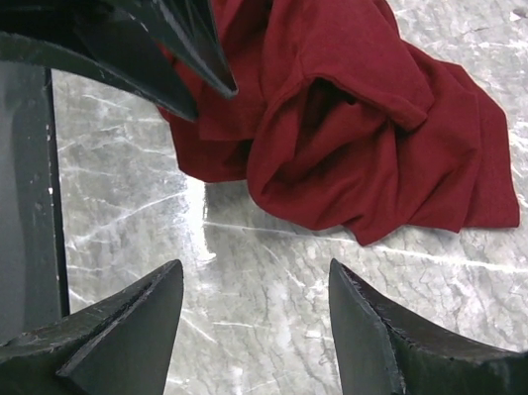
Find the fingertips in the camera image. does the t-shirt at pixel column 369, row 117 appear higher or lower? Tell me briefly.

The t-shirt at pixel column 369, row 117 is higher in the camera image.

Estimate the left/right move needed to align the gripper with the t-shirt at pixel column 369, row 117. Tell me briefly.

Something like 7.4 cm to the right.

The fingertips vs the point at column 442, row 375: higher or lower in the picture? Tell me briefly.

The fingertips are higher in the picture.

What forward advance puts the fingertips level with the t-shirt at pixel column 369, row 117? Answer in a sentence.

That'd be 14.8 cm.

